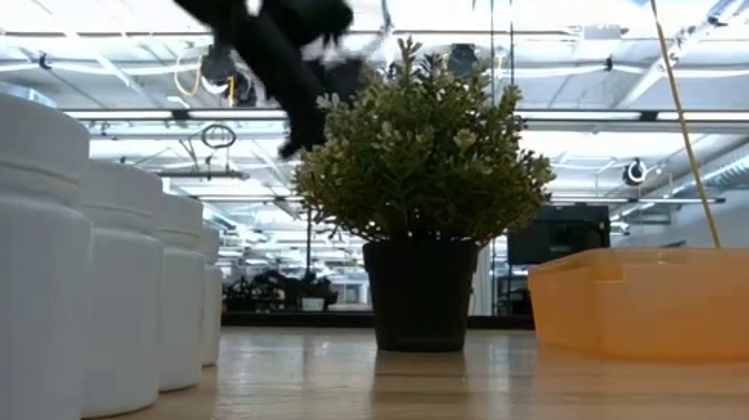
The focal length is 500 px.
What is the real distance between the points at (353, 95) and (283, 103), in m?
0.101
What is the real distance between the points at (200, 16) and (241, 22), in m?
0.062
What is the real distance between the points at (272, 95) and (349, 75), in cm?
10.7
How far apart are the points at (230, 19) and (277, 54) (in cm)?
7.6
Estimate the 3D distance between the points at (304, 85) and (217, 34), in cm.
9.6
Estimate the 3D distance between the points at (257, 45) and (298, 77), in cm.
5.1
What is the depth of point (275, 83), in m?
0.521
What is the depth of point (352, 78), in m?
0.482
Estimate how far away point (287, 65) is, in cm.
52.1
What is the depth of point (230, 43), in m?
0.525
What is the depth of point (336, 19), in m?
0.562
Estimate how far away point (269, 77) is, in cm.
52.5
